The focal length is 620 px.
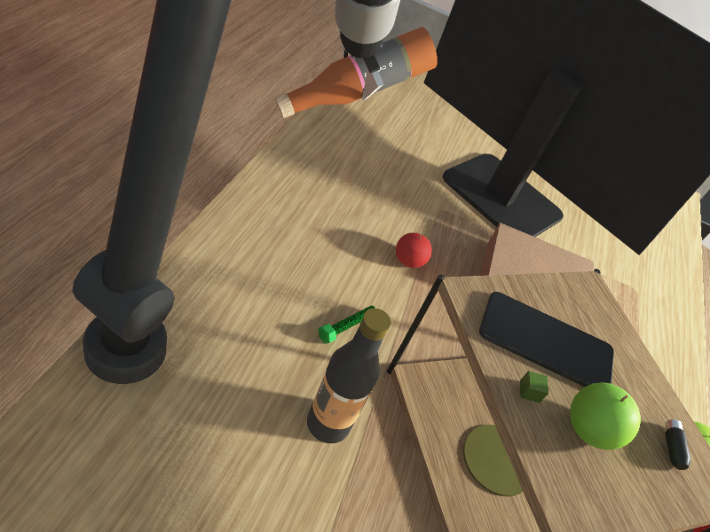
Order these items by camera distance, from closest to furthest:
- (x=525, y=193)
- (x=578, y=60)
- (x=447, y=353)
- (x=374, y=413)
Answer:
(x=374, y=413)
(x=447, y=353)
(x=578, y=60)
(x=525, y=193)

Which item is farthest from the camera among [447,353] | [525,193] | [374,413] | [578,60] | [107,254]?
[525,193]

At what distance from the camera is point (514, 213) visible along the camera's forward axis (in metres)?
1.203

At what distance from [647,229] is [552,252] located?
0.158m

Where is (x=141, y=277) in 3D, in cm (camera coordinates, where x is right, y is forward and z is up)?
(-23.4, 67.6, -1.2)

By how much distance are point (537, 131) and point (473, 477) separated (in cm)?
61.9

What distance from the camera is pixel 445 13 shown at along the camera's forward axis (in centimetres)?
141.9

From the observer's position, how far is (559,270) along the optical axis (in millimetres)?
1055

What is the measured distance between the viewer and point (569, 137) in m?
1.084

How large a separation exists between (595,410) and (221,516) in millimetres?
426

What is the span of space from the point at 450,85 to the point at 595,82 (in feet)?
0.993

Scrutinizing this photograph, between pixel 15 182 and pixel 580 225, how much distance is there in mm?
1853

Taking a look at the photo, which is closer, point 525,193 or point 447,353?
point 447,353

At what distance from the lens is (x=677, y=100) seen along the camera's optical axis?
933 mm

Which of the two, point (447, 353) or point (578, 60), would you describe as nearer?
point (447, 353)

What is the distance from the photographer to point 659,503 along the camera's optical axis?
607mm

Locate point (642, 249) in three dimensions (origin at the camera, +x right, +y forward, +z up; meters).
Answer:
(0.496, 1.063, 0.028)

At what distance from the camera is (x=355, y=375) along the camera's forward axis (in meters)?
0.687

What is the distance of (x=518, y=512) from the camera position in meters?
0.778

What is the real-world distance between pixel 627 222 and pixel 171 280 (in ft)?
2.506

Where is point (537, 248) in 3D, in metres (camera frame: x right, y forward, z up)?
(0.320, 1.080, 0.030)

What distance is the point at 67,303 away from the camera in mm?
1856
